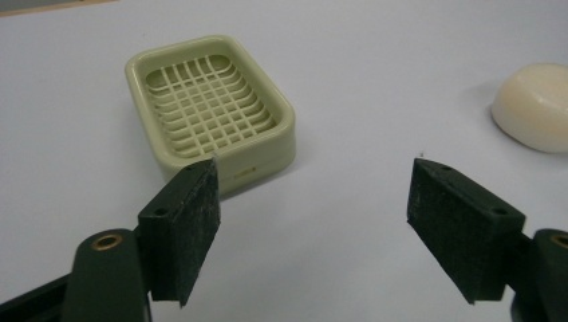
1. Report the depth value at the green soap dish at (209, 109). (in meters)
The depth of the green soap dish at (209, 109) is 0.197 metres.
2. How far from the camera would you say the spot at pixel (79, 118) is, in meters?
The picture puts the spot at pixel (79, 118) at a depth of 0.214 metres.
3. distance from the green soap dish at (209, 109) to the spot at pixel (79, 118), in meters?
Between the green soap dish at (209, 109) and the spot at pixel (79, 118), the distance is 0.102 metres.
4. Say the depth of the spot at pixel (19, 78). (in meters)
Measured from the camera, the spot at pixel (19, 78) is 0.241 metres away.
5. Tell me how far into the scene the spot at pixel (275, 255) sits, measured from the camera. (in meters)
The spot at pixel (275, 255) appears at a camera distance of 0.154 metres.
